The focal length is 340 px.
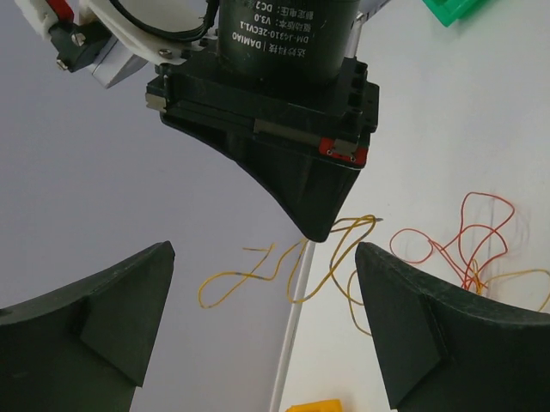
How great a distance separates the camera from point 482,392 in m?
0.063

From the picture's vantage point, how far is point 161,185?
0.618 meters

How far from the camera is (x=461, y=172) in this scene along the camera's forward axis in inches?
16.62

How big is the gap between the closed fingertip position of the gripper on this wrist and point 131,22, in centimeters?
11.9

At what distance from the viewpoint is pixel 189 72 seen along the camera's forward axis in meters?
0.132

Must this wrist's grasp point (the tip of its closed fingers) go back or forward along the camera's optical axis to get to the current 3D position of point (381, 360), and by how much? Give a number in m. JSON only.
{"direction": "back", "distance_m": 0.033}

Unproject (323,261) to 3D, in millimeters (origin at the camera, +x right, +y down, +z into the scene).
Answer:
(89, 97, 650)

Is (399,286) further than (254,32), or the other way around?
(254,32)

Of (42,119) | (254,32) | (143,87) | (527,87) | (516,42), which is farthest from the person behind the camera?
(143,87)

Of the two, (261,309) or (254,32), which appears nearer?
(254,32)

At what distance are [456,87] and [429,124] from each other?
0.059m

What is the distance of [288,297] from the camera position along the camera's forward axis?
717mm

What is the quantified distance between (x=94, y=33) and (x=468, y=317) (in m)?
0.184

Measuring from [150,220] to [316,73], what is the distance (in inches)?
21.18

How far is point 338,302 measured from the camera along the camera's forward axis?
0.571 m

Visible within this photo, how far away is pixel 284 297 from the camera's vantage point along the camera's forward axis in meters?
0.714

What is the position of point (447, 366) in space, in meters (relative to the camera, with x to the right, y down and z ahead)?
(0.036, 0.033, 0.071)

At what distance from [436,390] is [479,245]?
35.0 centimetres

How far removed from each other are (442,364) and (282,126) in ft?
0.326

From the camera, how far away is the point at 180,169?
0.634m

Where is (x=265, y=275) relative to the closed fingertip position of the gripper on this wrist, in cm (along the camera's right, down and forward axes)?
(-1.8, 11.7, 54.9)

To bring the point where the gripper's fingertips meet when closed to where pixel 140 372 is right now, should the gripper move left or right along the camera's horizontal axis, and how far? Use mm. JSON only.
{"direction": "left", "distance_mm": 41}

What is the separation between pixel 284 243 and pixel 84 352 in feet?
2.110

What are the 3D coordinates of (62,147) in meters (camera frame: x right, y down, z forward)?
(-0.357, -0.106, 0.552)

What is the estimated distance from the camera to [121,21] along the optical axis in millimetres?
149

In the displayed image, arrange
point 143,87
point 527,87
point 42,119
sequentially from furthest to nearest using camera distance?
point 143,87 → point 42,119 → point 527,87
